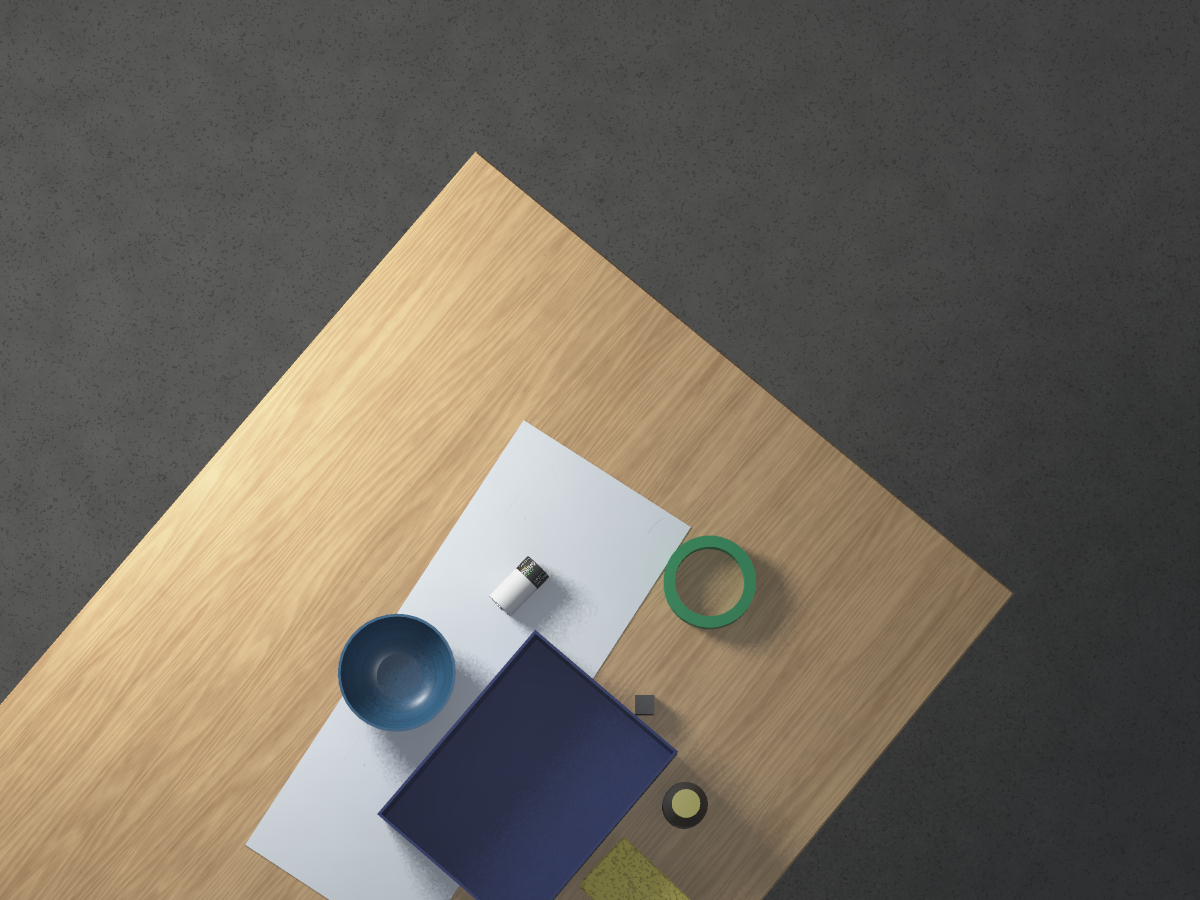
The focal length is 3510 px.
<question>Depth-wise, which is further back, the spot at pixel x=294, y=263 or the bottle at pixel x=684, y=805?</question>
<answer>the spot at pixel x=294, y=263</answer>
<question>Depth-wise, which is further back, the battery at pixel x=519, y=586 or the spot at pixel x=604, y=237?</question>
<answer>the spot at pixel x=604, y=237</answer>
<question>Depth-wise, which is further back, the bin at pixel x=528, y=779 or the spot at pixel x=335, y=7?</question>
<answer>the spot at pixel x=335, y=7</answer>
